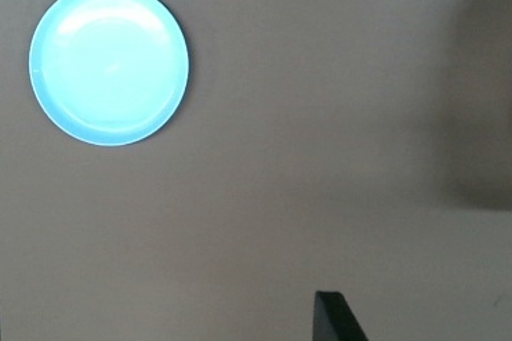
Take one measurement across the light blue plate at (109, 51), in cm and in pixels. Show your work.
Physical span ≈ 18.4 cm
Opposite edges: (29, 64), (188, 64)
Span in pixels = 188 − 29 = 159 px
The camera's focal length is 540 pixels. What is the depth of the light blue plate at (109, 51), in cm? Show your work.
Depth = focal length × physical span ÷ span in pixels = 540 × 18.4 ÷ 159 = 62.5 cm
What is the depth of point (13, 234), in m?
0.664
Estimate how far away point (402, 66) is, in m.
0.597
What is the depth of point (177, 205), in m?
0.640
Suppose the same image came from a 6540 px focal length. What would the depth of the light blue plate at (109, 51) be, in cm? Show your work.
Depth = focal length × physical span ÷ span in pixels = 6540 × 18.4 ÷ 159 = 756.8 cm
